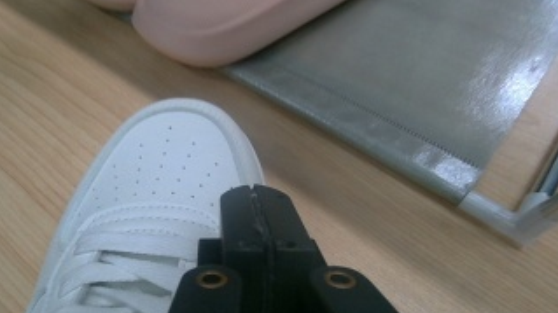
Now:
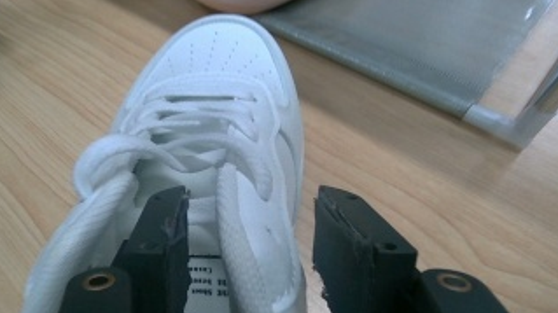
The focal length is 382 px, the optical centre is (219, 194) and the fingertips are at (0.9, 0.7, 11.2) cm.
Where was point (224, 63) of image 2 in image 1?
[176, 181]
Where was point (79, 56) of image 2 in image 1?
[30, 116]
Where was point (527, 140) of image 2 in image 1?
[529, 239]
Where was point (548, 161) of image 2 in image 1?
[551, 261]
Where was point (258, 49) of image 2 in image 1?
[218, 153]
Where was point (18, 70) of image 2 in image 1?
out of view
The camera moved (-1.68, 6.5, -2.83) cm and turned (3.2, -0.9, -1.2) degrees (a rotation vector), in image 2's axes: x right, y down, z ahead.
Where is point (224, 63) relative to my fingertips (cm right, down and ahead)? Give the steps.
Match in image 1: (176, 181)
Lens distortion: small
Corrected for the turn = (176, 181) rotated by (-3.2, 0.9, 1.2) degrees = (182, 202)
Disparity in y = 202 - 63 = 139 px
Pixels from centre = 202 - 194 = 8 px
Depth = (focal length · move down - pixels from centre · move ahead) / disparity = (382 · 6.5 - 8 · (-2.83)) / 139 = (2483 - (-22.64)) / 139 = 2505.64 / 139 = 18.0 cm
Right of the camera = (x - centre x) · depth / focal length = (224 - 219) · 18.0 / 382 = 0.2 cm
Down from the camera = (y - centre y) · depth / focal length = (63 - 194) · 18.0 / 382 = -6.2 cm
From the fingertips = (right, down, depth) - fingertips = (0.2, -6.2, 18.0) - (0.9, 0.7, 11.2) = (-0.7, -6.9, 6.8) cm
Between the fingers? no
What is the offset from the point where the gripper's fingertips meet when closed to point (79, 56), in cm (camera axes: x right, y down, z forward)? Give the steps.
Match in image 1: (30, 116)
Lens distortion: small
Corrected for the turn = (30, 116) rotated by (-3.2, 0.9, 1.2) degrees = (41, 135)
Disparity in y = 135 - 56 = 79 px
Pixels from centre = 135 - 194 = -59 px
Depth = (focal length · move down - pixels from centre · move ahead) / disparity = (382 · 6.5 - (-59) · (-2.83)) / 79 = (2483 - 166.97) / 79 = 2316.03 / 79 = 29.3 cm
Right of the camera = (x - centre x) · depth / focal length = (79 - 219) · 29.3 / 382 = -10.7 cm
Down from the camera = (y - centre y) · depth / focal length = (56 - 194) · 29.3 / 382 = -10.6 cm
From the fingertips = (right, down, depth) - fingertips = (-10.7, -10.6, 29.3) - (0.9, 0.7, 11.2) = (-11.6, -11.3, 18.1) cm
Between the fingers? no
